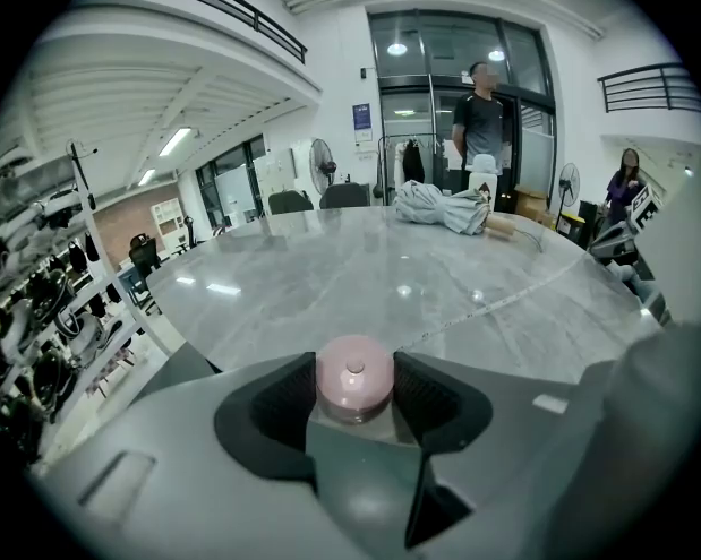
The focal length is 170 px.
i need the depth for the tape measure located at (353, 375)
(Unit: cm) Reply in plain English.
Roughly 8.9 centimeters from the viewpoint.
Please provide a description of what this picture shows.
The picture shows a wide-angle view from a gripper holding a round pink object in front of a large grey marble-patterned table, in a bright indoor space with shelves, fans and two people standing in the background.
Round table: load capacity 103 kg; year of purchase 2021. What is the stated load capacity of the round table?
The stated load capacity of the round table is 103 kg.
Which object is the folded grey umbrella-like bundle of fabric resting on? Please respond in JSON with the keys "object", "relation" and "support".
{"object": "folded grey fabric bundle", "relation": "on", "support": "round marble-patterned table"}
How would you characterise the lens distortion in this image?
Strong fisheye distortion with dark corners.
